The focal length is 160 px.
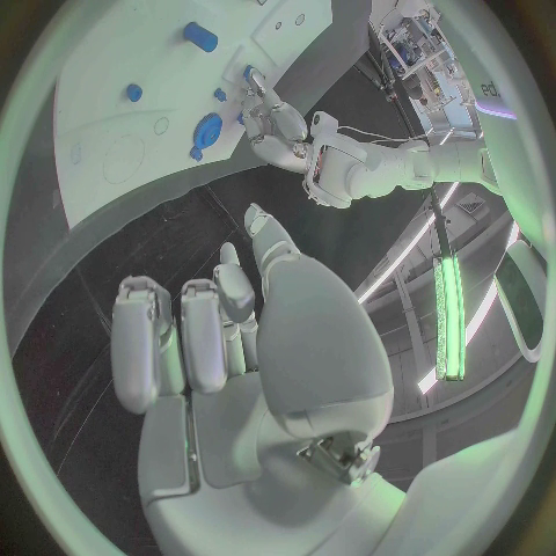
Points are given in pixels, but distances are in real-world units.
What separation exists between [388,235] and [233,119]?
1341 millimetres

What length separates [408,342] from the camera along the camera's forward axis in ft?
6.865

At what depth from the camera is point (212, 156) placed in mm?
324

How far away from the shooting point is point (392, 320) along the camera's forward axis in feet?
7.679

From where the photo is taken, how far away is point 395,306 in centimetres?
238.4

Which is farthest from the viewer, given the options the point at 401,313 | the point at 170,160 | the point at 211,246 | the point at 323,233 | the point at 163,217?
the point at 401,313

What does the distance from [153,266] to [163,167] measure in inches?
22.72

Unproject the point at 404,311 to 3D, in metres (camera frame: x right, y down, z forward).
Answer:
(2.121, 0.433, 1.968)

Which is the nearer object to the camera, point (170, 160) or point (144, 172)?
point (144, 172)

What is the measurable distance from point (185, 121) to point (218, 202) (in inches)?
34.06

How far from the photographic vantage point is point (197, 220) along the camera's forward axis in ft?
2.824

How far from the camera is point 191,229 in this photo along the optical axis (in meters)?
0.819

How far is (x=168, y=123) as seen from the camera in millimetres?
150

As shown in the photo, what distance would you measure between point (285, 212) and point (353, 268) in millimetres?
692

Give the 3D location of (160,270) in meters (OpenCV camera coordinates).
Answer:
(-0.552, -0.028, 0.646)

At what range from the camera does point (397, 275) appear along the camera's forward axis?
2341 mm

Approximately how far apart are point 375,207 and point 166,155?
4.214ft

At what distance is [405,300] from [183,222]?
119.87 inches

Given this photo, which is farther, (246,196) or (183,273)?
(246,196)

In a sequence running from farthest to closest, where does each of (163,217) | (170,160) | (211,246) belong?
(211,246) > (163,217) > (170,160)

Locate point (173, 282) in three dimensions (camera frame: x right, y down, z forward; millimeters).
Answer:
(-495, 18, 680)

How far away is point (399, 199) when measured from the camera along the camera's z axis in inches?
37.61

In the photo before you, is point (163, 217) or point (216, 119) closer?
point (216, 119)
